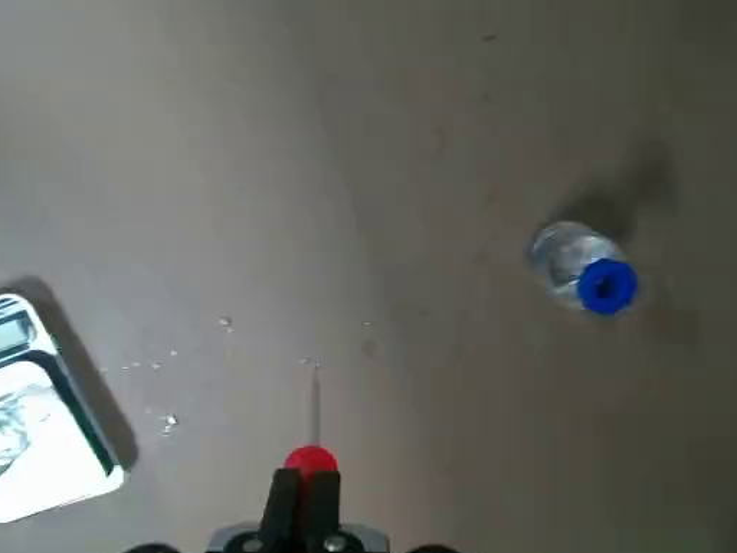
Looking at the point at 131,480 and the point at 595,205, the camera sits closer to the point at 595,205.
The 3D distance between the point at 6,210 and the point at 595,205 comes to 48.5 centimeters.
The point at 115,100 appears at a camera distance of 43.1 centimeters.
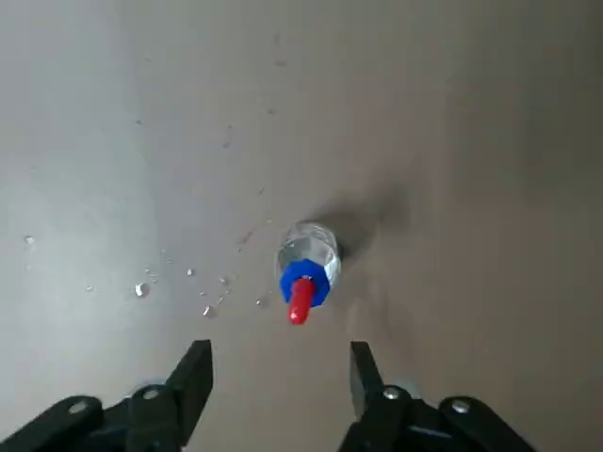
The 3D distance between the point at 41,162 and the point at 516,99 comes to 45.1 centimeters.
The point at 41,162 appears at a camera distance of 35.1 centimeters.
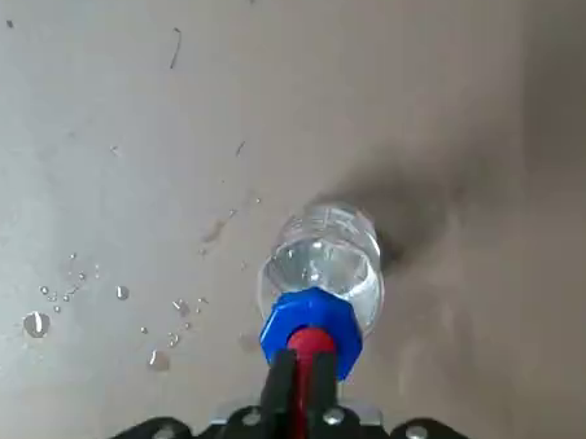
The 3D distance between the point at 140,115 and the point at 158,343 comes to 13.3 centimeters.
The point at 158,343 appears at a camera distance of 30.6 centimeters.
